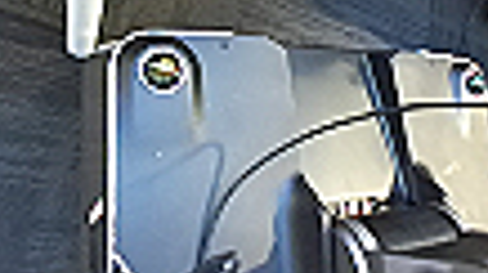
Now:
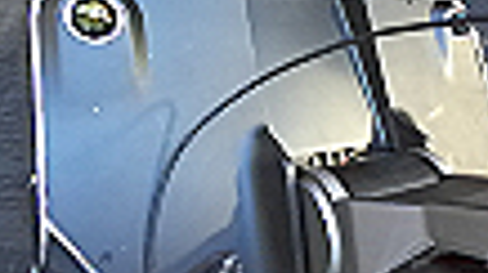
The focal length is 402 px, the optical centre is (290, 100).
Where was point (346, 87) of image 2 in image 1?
[370, 138]
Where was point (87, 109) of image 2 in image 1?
[151, 154]
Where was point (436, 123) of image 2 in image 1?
[452, 177]
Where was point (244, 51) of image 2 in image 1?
[285, 104]
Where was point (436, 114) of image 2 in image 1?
[452, 168]
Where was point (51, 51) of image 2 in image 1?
[126, 99]
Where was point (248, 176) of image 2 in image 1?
[286, 221]
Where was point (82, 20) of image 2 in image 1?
[153, 72]
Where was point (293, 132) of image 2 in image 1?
[323, 179]
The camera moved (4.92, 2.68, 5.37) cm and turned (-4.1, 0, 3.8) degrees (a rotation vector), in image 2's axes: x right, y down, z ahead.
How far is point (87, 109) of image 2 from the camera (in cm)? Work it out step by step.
In image 1: (151, 154)
Lens distortion: small
With the camera's turn undone = (151, 154) rotated by (4.1, 0, -3.8) degrees = (155, 134)
Shift in x = 155 - 87 = 68 px
Pixels from centre = 155 - 290 = -135 px
Depth = (focal length * move right - pixels from centre * move ahead) / shift = (402 * 4.92 - (-135) * 5.37) / 68 = (1977.84 - (-724.95)) / 68 = 2702.79 / 68 = 39.7 cm
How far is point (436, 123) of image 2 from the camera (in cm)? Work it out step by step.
In image 1: (452, 177)
Lens distortion: small
With the camera's turn undone = (452, 177) rotated by (4.1, 0, -3.8) degrees = (454, 137)
Shift in x = 454 - 436 = 18 px
Pixels from centre = 454 - 290 = 164 px
Depth = (focal length * move right - pixels from centre * move ahead) / shift = (402 * 4.92 - 164 * 5.37) / 18 = (1977.84 - 880.68) / 18 = 1097.16 / 18 = 61.0 cm
